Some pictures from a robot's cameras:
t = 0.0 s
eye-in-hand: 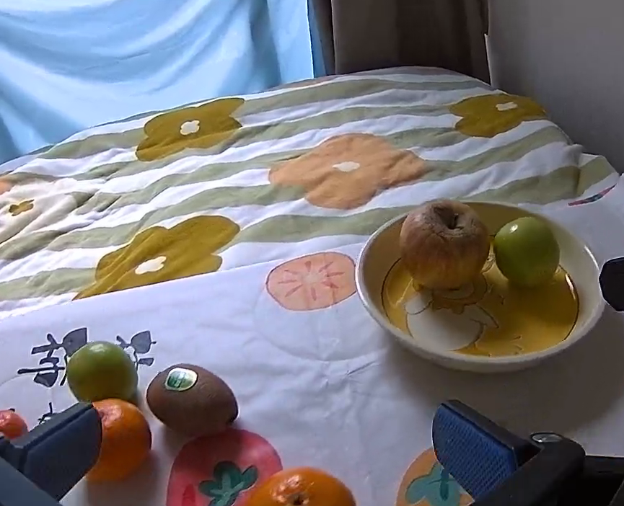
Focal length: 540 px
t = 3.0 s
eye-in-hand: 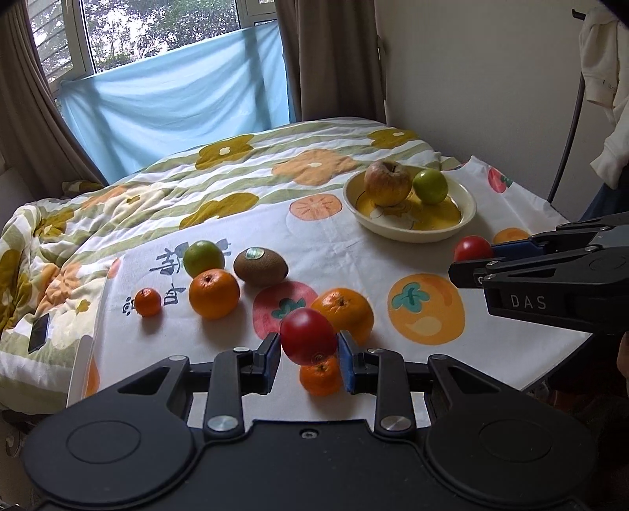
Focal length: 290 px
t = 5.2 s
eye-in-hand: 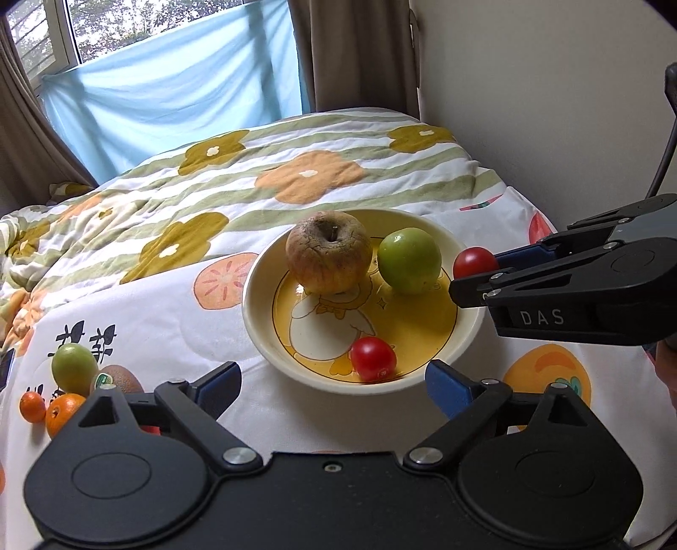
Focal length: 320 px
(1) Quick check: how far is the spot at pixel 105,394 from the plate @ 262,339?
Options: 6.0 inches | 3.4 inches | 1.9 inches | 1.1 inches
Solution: 6.0 inches
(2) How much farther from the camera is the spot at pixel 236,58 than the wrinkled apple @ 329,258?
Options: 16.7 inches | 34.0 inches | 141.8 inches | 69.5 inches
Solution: 34.0 inches
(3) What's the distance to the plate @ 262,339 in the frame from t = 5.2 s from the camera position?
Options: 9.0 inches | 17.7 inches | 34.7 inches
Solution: 9.0 inches
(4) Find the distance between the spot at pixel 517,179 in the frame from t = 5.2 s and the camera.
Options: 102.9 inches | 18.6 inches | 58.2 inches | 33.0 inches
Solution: 33.0 inches
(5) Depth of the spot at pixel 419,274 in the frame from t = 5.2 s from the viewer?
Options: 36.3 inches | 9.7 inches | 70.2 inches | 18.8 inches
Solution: 9.7 inches
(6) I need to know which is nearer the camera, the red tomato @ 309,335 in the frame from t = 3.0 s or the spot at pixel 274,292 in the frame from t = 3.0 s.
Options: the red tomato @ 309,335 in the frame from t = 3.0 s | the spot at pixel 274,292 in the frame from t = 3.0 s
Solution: the red tomato @ 309,335 in the frame from t = 3.0 s
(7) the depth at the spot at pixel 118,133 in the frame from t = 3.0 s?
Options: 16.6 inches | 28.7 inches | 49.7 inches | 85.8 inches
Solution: 49.7 inches
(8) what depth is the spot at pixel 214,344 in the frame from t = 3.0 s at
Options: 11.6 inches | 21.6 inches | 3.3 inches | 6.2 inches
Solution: 11.6 inches
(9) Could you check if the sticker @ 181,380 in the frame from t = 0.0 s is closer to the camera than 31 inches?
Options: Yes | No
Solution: Yes
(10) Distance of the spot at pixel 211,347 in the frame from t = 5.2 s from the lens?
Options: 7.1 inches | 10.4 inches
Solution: 10.4 inches
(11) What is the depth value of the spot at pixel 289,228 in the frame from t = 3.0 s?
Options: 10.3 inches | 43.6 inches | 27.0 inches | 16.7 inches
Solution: 16.7 inches
